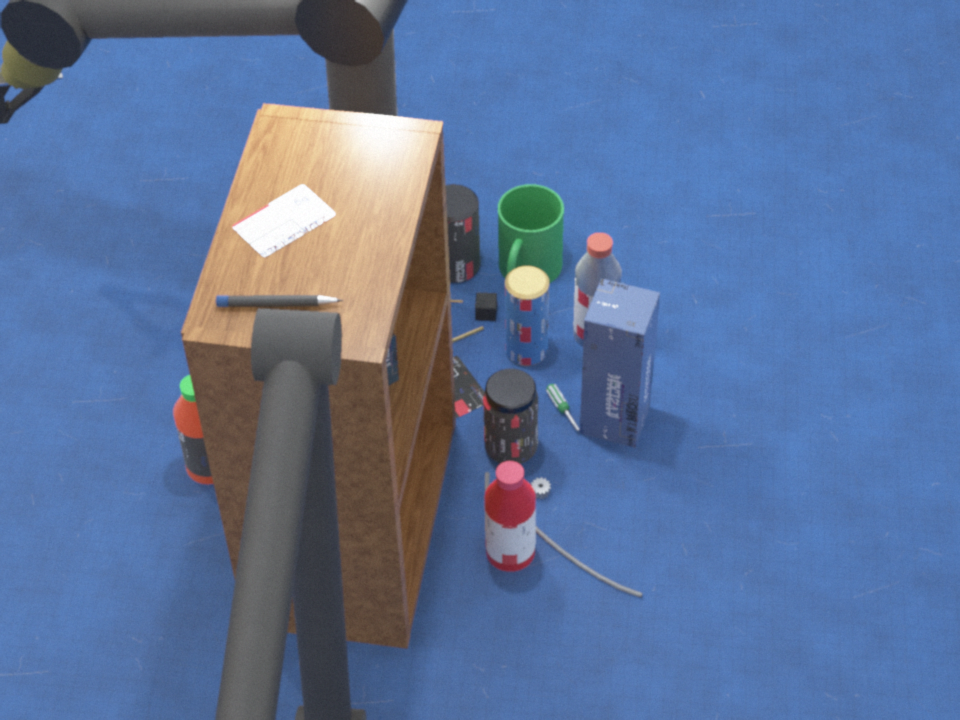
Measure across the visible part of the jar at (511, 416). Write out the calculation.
Physical size ~ 6.2 cm
Opposite edges: (484, 416), (537, 416)
Size in pixels = 537 - 484 = 53 px
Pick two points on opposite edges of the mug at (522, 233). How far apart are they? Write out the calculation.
Physical size ~ 8.1 cm
Opposite edges: (498, 233), (562, 233)
Size in pixels = 562 - 498 = 64 px
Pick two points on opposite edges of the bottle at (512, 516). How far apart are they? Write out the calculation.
Physical size ~ 5.5 cm
Opposite edges: (485, 516), (535, 516)
Size in pixels = 535 - 485 = 50 px
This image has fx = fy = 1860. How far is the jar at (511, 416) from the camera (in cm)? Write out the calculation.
Distance from the camera = focal length * physical size / size in pixels = 1860 * 6.2 / 53 = 217.6 cm
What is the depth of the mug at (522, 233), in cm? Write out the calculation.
Distance from the camera = focal length * physical size / size in pixels = 1860 * 8.1 / 64 = 235.4 cm
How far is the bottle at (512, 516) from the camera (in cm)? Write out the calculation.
Distance from the camera = focal length * physical size / size in pixels = 1860 * 5.5 / 50 = 204.6 cm
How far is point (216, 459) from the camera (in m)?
1.837
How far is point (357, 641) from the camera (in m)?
2.069
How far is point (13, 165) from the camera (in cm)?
255.9
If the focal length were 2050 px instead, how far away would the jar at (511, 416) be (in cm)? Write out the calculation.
Distance from the camera = focal length * physical size / size in pixels = 2050 * 6.2 / 53 = 239.8 cm
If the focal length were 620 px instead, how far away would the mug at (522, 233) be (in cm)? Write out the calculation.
Distance from the camera = focal length * physical size / size in pixels = 620 * 8.1 / 64 = 78.5 cm
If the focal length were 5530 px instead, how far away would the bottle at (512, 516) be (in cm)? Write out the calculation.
Distance from the camera = focal length * physical size / size in pixels = 5530 * 5.5 / 50 = 608.3 cm
